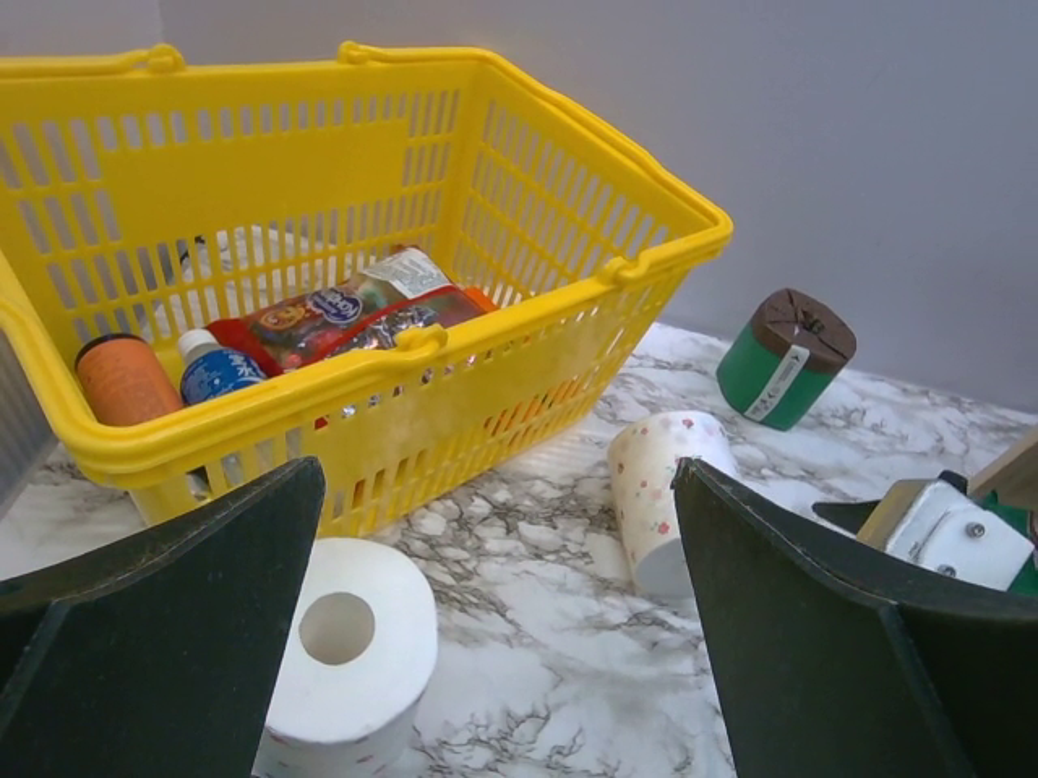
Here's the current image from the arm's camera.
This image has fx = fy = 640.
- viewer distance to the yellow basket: 0.446 m
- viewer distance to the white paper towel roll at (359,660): 0.315 m
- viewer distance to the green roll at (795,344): 0.634 m
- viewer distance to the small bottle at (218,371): 0.484 m
